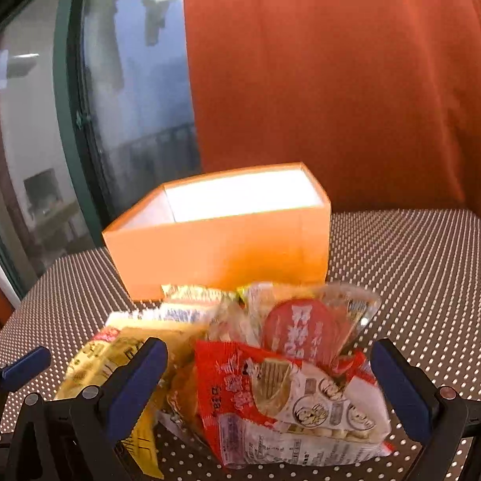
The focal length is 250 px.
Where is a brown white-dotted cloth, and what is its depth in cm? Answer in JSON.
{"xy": [468, 310], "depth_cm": 25.4}
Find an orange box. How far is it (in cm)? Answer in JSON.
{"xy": [227, 230], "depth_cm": 27.8}
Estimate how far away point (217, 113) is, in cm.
45.6
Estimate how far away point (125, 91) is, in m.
0.487
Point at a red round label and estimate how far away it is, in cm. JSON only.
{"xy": [299, 328], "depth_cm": 21.4}
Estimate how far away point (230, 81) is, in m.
0.413
